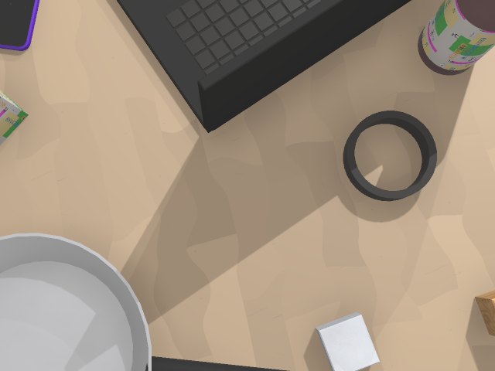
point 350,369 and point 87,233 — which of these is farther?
point 87,233

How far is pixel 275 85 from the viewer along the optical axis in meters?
0.528

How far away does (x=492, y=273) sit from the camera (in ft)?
1.740

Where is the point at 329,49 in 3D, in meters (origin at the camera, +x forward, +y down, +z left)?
(0.525, -0.139, -0.083)

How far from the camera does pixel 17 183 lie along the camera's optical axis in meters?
0.548

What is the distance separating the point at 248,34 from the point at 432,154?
231mm

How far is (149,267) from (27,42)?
280 millimetres

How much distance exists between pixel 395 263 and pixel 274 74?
233 millimetres

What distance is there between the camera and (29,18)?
22.30 inches

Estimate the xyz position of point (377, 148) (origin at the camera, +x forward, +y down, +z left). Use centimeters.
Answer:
(55.0, -3.9, -13.8)

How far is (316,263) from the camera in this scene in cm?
53.4

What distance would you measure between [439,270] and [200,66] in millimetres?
329

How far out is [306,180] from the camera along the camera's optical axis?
0.546 m

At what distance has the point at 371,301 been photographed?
1.731 feet

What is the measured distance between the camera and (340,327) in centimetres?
49.7

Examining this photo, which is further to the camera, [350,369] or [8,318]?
[8,318]

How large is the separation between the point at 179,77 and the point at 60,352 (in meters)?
0.308

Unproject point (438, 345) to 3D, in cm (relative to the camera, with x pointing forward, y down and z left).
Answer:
(52.1, 16.2, -19.3)

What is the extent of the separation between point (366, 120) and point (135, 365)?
33.8 centimetres

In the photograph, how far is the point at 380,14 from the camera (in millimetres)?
522
